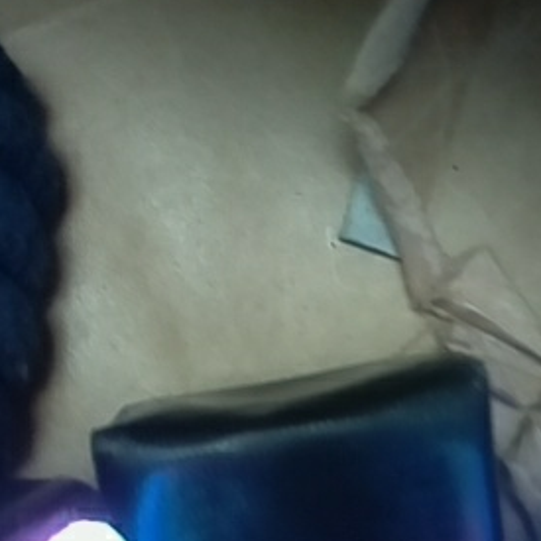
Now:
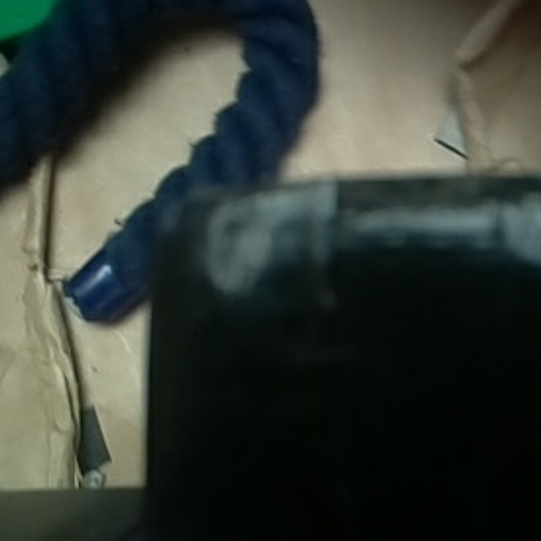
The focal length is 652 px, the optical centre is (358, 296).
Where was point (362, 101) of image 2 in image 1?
[198, 196]
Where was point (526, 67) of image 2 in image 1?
[468, 87]
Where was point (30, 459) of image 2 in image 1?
out of view
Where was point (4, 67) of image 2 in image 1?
out of view
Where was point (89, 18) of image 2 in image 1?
out of view
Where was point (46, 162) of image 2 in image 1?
out of view
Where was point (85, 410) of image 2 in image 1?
out of view
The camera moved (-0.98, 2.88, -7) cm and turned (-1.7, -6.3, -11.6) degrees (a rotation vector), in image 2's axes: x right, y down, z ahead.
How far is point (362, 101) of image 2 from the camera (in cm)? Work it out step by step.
Same point in image 1: (198, 196)
Lens distortion: small
Corrected for the turn = (198, 196) rotated by (1.7, 6.3, 11.6) degrees = (296, 156)
Shift in x = 296 − 362 = -66 px
Pixels from centre = 296 − 358 = -62 px
Depth = (focal length × move right − pixels from centre × move ahead) ÷ shift = (652 × (-0.98) − (-62) × (-7)) ÷ (-66) = (-638.96 − 434) ÷ (-66) = -1072.96 ÷ (-66) = 16.3 cm
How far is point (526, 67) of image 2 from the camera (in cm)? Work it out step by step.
Same point in image 1: (468, 87)
Lens distortion: small
Corrected for the turn = (468, 87) rotated by (1.7, 6.3, 11.6) degrees = (588, 94)
Shift in x = 588 − 526 = 62 px
Pixels from centre = 588 − 358 = 230 px
Depth = (focal length × move right − pixels from centre × move ahead) ÷ shift = (652 × (-0.98) − 230 × (-7)) ÷ 62 = (-638.96 − (-1610)) ÷ 62 = 971.04 ÷ 62 = 15.7 cm
